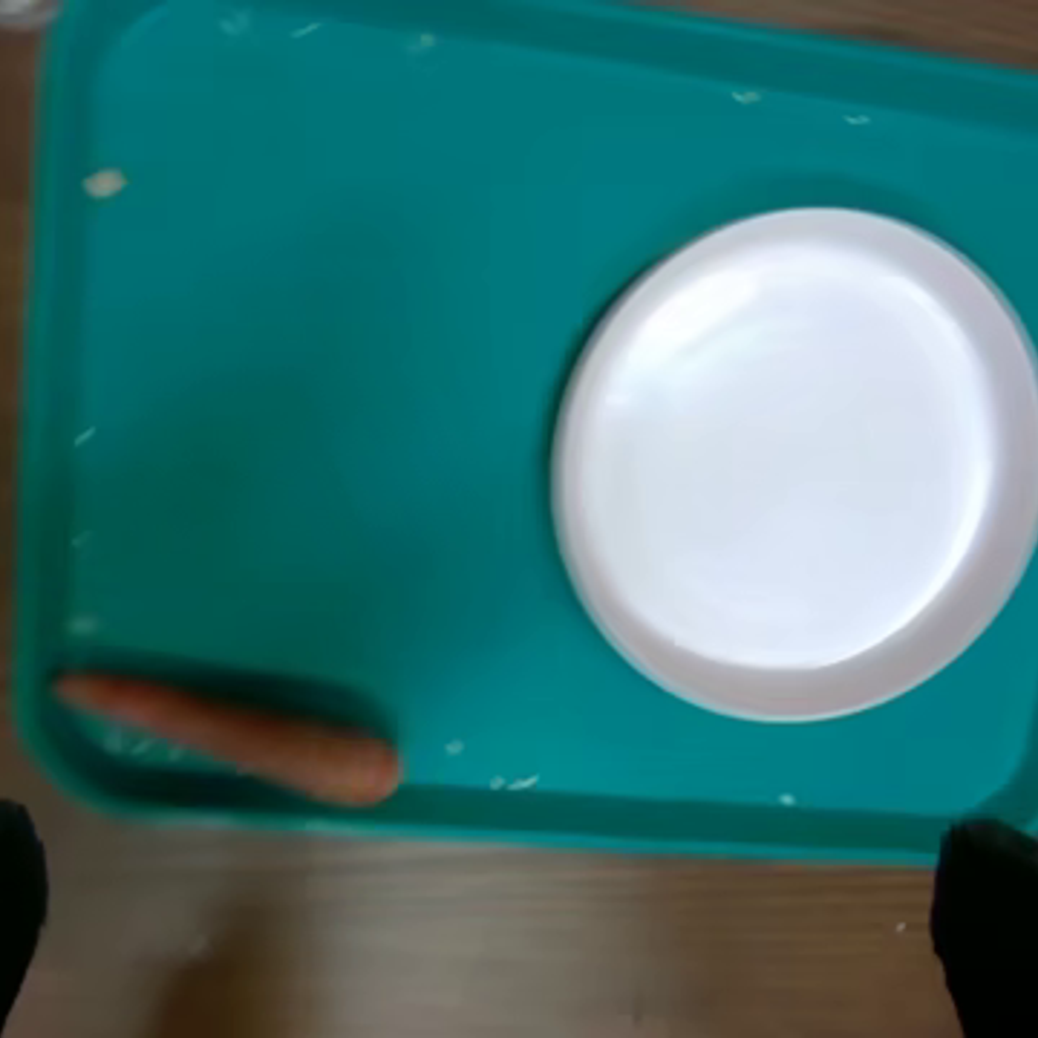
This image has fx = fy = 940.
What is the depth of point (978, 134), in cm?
34.7
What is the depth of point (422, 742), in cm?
36.1
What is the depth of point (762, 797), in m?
0.379
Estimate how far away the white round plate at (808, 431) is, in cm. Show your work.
True span ~ 19.3 cm
Opposite edges: (803, 211), (803, 719)
Apparent span = 719 - 211 = 508 px
Depth = focal length * true span / apparent span = 940 * 19.3 / 508 = 35.7 cm
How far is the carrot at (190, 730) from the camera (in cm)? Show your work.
True span ~ 12.1 cm
Opposite edges: (69, 702), (400, 781)
Apparent span = sqrt((400 - 69)**2 + (781 - 702)**2) = 340 px
Depth = focal length * true span / apparent span = 940 * 12.1 / 340 = 33.5 cm
